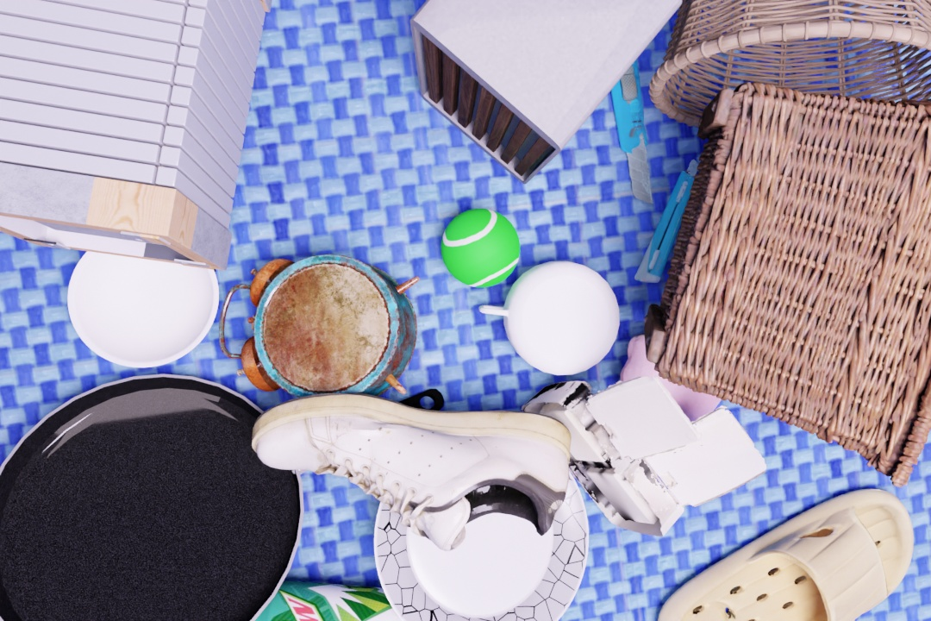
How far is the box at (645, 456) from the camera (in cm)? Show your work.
Edges: (548, 385), (663, 533)
Real size parallel to the image plane ~ 15.1 cm
Apparent size = sqrt((663 - 548)**2 + (533 - 385)**2) = 187 px
Focal length ~ 790 px
Depth = focal length * real size / apparent size = 790 * 15.1 / 187 = 63.8 cm
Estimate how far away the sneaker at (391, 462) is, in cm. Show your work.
Edges: (251, 446), (570, 480)
Real size parallel to the image plane ~ 24.1 cm
Apparent size = sqrt((570 - 251)**2 + (480 - 446)**2) = 321 px
Depth = focal length * real size / apparent size = 790 * 24.1 / 321 = 59.3 cm
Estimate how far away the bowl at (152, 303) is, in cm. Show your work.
Edges: (67, 304), (218, 304)
Real size parallel to the image plane ~ 12.2 cm
Apparent size = 218 - 67 = 151 px
Depth = focal length * real size / apparent size = 790 * 12.2 / 151 = 63.8 cm
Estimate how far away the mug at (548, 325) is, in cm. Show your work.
Edges: (523, 272), (601, 360)
Real size parallel to the image plane ~ 9.9 cm
Apparent size = sqrt((601 - 523)**2 + (360 - 272)**2) = 118 px
Depth = focal length * real size / apparent size = 790 * 9.9 / 118 = 66.3 cm
